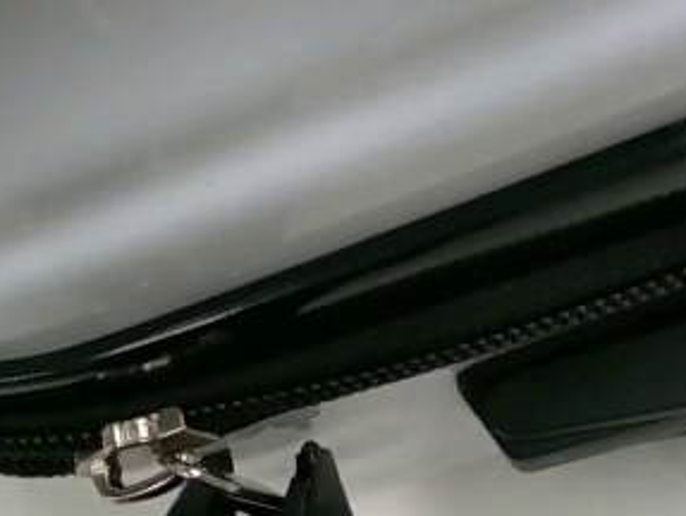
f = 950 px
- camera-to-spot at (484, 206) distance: 10.5cm
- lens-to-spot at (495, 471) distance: 21.1cm
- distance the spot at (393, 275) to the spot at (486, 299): 1.1cm
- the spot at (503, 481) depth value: 21.0cm
